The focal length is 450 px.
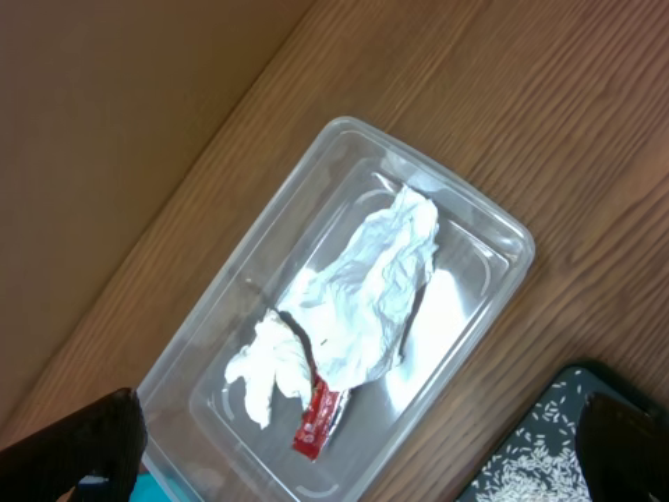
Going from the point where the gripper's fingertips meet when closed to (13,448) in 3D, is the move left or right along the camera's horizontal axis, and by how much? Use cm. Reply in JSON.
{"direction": "left", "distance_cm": 5.3}

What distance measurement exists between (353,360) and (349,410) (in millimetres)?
64

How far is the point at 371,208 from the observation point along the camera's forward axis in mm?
441

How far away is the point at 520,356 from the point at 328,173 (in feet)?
0.758

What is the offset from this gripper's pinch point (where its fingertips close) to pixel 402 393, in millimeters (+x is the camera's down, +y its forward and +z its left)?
(94, 308, -56)

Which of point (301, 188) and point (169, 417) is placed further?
point (169, 417)

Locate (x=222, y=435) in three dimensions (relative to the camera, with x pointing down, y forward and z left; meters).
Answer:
(0.183, 0.454, 0.111)

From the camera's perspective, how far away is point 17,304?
474mm

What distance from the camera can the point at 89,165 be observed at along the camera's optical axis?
0.436 metres

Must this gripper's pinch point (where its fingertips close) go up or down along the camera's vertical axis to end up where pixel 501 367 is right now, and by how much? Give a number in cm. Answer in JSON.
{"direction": "down", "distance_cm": 6.5}

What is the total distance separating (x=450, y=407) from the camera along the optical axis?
387mm

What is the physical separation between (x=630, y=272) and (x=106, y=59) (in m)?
0.468

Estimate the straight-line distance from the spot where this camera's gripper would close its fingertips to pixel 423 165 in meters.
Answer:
0.269

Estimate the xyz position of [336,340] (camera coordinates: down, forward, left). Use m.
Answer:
(0.079, 0.398, -0.002)

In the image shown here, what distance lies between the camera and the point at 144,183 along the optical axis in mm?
500

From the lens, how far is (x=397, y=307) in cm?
37.9

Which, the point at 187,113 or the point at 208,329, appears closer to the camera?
the point at 208,329

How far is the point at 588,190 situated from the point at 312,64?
0.309m

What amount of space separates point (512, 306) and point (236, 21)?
15.08 inches

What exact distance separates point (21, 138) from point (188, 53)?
0.537 ft

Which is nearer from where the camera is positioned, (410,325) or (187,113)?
(410,325)

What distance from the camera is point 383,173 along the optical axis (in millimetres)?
434

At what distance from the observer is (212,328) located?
16.67 inches

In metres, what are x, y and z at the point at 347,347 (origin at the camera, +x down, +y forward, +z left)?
(0.083, 0.388, -0.012)

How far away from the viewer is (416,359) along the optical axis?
403mm
